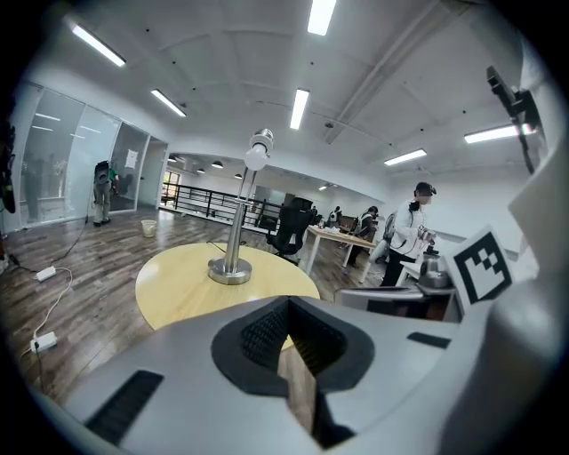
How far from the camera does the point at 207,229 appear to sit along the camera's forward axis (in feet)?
10.093

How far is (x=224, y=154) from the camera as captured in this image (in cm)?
364.4

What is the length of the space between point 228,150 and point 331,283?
175.84 inches

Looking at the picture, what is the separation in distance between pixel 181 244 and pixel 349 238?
2846mm

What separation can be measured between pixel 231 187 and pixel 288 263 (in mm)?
5166

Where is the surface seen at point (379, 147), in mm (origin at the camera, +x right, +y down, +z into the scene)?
(2720, -2385, 3142)

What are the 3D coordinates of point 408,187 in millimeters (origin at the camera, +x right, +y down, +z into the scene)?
(4009, -1346, 3424)

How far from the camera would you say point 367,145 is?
326.7 centimetres

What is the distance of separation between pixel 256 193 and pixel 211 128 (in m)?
2.828

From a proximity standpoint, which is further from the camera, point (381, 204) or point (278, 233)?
point (381, 204)

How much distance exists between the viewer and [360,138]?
3.120 metres

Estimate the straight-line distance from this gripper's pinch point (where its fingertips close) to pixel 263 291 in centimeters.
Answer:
33.0

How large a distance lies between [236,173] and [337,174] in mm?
3711

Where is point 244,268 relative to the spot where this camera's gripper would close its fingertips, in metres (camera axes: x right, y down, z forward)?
(-0.152, 0.085, 0.331)

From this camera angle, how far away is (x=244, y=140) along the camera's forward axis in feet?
11.756

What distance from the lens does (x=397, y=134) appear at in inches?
91.00

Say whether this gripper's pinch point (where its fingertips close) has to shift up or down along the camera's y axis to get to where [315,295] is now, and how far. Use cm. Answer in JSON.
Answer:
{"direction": "down", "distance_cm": 17.7}

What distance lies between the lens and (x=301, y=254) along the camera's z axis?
3.124 meters

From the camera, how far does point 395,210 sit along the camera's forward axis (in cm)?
394.2

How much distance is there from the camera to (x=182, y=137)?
3358 millimetres

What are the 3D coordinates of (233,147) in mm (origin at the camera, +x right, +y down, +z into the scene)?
(-1645, -2495, 3615)

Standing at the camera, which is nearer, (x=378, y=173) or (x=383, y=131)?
(x=383, y=131)

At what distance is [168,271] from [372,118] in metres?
4.028

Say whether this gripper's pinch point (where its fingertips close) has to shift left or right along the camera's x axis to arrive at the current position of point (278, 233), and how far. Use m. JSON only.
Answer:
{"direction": "left", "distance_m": 0.126}

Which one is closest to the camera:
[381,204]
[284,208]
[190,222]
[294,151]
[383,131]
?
[284,208]

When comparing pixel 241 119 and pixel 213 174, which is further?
pixel 213 174

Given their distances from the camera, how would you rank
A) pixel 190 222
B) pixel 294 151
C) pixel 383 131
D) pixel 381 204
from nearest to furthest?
1. pixel 383 131
2. pixel 190 222
3. pixel 294 151
4. pixel 381 204
